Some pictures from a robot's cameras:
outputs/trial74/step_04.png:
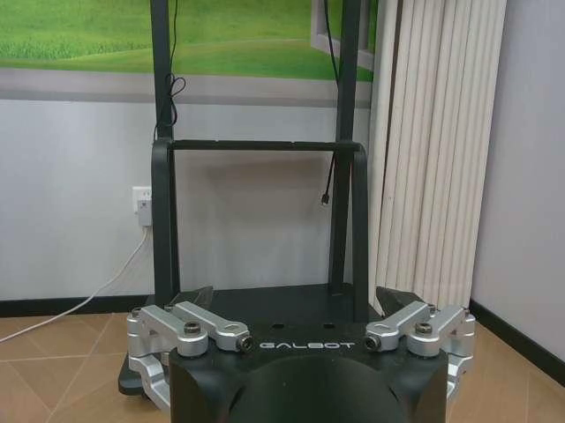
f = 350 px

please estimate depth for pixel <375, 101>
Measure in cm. approx. 106.6 cm
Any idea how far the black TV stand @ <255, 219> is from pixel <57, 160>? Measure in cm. approx. 63.7 cm
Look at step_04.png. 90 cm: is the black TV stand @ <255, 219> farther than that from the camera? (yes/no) yes
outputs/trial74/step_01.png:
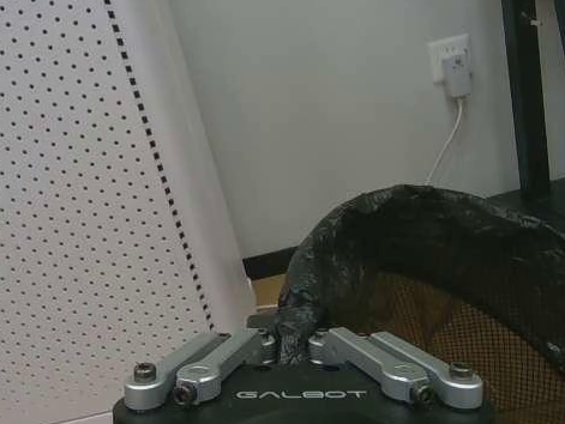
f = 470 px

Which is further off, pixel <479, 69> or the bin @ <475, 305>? pixel <479, 69>
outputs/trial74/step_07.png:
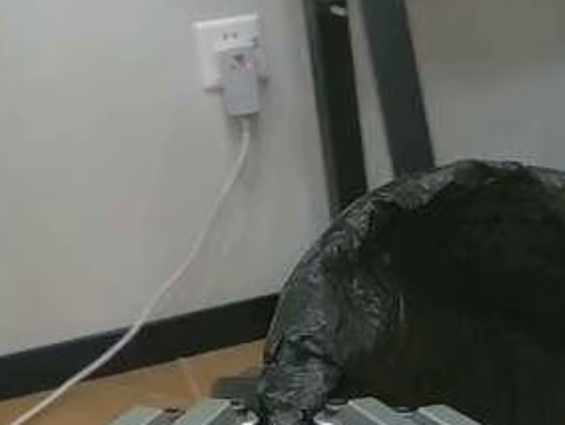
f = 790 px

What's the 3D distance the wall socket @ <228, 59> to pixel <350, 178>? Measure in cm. approx. 21.4 cm
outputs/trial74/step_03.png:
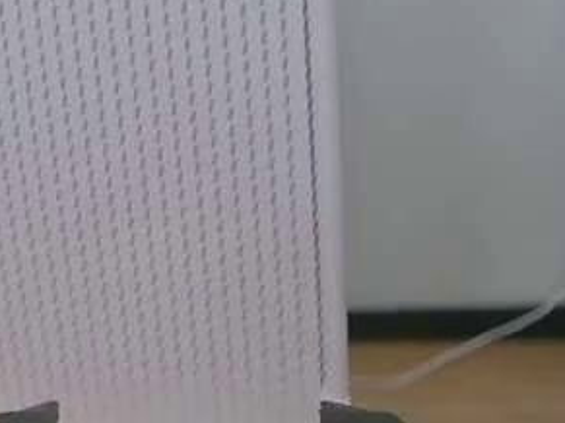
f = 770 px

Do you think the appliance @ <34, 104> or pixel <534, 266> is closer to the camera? the appliance @ <34, 104>
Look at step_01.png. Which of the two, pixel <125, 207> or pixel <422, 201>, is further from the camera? pixel <125, 207>
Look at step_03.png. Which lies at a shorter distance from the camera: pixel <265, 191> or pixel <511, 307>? pixel <265, 191>
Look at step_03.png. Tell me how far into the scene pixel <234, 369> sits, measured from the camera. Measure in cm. approx. 75.0 cm
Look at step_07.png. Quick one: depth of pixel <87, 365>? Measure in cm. approx. 102.7 cm
